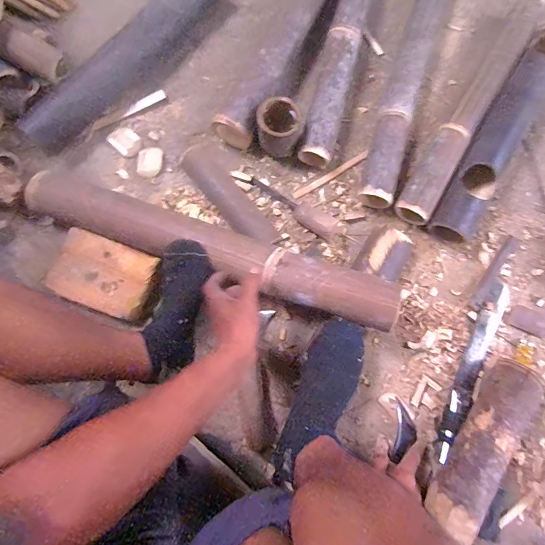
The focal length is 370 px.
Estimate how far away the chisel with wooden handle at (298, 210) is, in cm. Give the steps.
Edge pixels: (238, 170), (343, 239)
Real size ≈ 23.3 cm
Size in the image = √((343 - 238)² + (239 - 170)²) = 126 px
Distance = focal length × real size / size in the image = 370 × 23.3 / 126 = 68.4 cm
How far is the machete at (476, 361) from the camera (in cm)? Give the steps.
Edge pixels: (502, 283), (437, 460)
Real size ≈ 32.5 cm
Size in the image = √((502 - 437)² + (460 - 283)²) = 189 px
Distance = focal length × real size / size in the image = 370 × 32.5 / 189 = 63.6 cm
